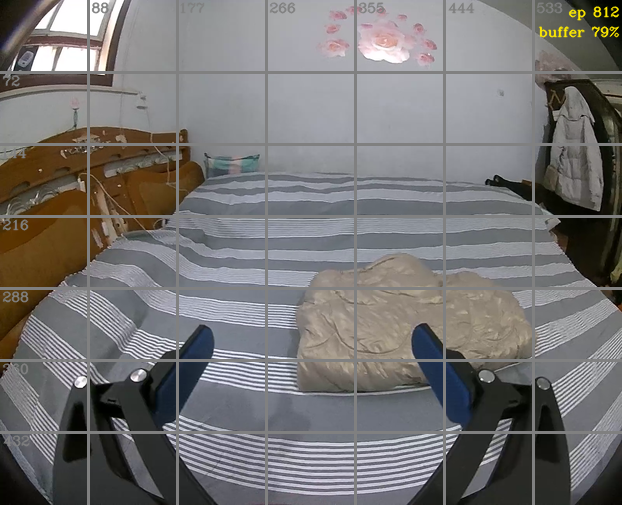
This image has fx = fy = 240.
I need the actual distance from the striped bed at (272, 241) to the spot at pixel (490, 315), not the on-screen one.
About 82.3cm
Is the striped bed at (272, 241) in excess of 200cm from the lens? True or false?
False
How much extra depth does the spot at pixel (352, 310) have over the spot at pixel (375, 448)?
About 15.7cm
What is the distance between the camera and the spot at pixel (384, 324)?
About 36.9cm
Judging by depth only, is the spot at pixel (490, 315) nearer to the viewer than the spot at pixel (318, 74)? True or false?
True
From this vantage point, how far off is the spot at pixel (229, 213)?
About 105.8cm
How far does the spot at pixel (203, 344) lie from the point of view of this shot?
About 9.9cm
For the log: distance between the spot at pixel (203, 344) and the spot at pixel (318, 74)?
About 175.2cm
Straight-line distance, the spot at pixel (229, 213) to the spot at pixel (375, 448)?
About 104.6cm
